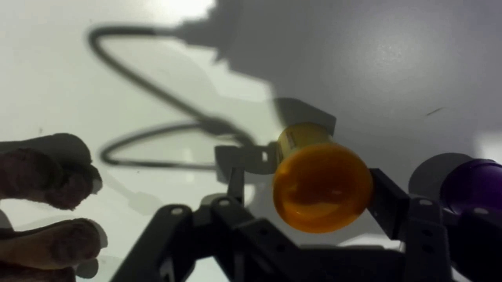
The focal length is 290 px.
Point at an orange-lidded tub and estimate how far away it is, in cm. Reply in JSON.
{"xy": [322, 188], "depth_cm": 14.7}
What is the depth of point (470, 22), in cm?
16.2
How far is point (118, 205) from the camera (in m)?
0.216
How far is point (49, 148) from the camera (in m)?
0.194
